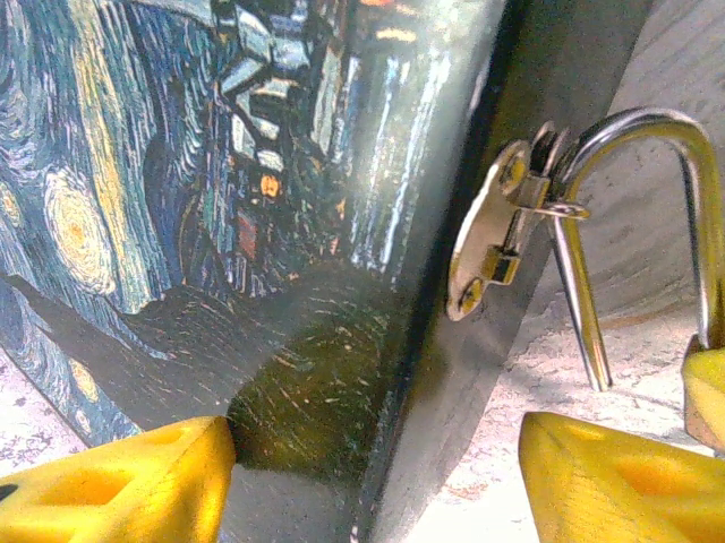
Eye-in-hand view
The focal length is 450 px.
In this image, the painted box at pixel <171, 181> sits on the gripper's left.
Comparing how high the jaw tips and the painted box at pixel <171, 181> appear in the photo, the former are lower.
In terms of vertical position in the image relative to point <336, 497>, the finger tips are further up.
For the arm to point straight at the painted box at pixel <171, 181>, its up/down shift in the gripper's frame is 5.2 cm up.
